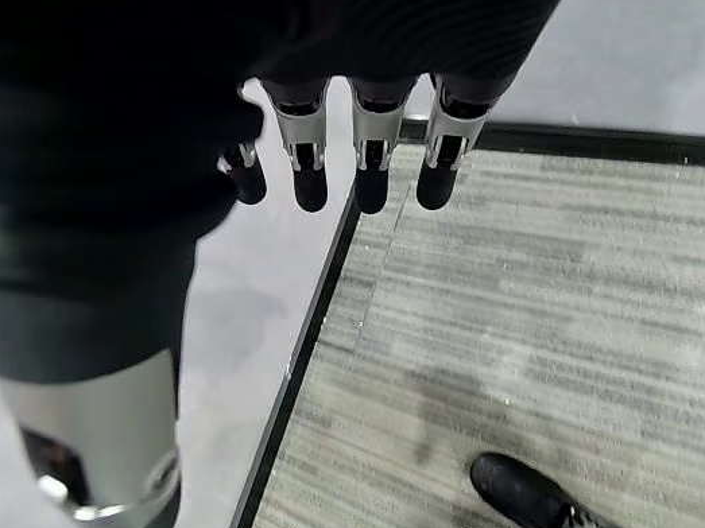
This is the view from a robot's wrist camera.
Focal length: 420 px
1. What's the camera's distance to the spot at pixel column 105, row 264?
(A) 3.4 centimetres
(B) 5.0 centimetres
B
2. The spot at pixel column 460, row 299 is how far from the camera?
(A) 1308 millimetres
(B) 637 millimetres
B
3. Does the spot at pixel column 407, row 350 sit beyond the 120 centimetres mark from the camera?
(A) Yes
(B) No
B
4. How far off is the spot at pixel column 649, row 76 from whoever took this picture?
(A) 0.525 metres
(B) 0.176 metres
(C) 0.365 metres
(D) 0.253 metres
A
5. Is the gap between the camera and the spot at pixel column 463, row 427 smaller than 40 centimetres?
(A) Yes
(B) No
B
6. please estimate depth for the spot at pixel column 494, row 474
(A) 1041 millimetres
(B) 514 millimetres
B
